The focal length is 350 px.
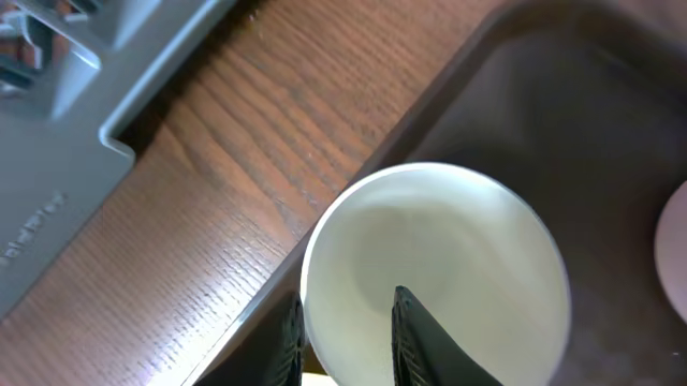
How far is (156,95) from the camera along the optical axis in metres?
0.207

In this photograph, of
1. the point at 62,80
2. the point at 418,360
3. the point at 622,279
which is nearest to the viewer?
the point at 418,360

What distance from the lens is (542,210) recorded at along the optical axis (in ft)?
0.593

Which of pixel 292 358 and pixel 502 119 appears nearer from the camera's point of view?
pixel 292 358

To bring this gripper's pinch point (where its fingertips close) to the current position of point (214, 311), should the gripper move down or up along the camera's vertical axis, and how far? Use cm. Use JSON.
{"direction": "down", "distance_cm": 3.1}

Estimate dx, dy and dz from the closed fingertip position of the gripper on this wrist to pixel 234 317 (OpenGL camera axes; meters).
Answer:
(-0.057, -0.034, -0.094)

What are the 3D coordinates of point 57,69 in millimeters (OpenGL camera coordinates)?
(-115, 50, -141)

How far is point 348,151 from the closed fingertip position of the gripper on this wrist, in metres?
0.115

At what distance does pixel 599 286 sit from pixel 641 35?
5.45 inches

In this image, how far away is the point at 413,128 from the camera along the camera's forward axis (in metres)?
0.190

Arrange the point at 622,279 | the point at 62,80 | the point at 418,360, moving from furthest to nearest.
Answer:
the point at 622,279, the point at 62,80, the point at 418,360

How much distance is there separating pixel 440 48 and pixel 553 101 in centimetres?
6.7

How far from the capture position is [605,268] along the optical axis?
17.6 centimetres

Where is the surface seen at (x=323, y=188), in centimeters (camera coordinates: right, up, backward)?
(-0.9, 0.2, -19.3)

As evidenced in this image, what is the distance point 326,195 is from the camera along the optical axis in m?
0.192

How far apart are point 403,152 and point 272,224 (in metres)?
0.082

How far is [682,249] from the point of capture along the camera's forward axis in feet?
0.509

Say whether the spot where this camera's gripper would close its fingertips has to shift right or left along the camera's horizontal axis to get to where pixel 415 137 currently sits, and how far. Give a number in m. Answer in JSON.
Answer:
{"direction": "right", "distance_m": 0.041}

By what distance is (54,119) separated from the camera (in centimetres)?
14.5

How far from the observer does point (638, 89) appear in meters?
0.185

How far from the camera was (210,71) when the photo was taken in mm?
206

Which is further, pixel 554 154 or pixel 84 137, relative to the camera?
pixel 554 154

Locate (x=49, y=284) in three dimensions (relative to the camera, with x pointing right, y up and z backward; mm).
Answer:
(-167, -54, -198)

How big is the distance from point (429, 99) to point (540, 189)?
0.075 metres

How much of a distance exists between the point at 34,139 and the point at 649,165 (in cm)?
29.1

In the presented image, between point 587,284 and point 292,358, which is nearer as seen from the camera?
point 292,358

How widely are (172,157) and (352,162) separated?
105mm
